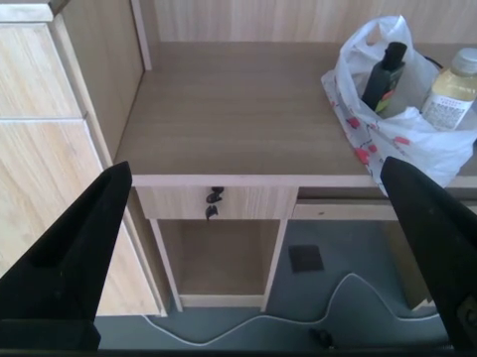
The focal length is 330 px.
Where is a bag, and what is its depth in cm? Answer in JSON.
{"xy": [399, 137], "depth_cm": 47.0}
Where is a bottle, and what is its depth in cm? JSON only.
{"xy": [455, 89], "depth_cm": 46.7}
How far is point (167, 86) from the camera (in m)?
0.677
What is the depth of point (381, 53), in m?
0.635
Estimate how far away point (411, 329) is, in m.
1.006
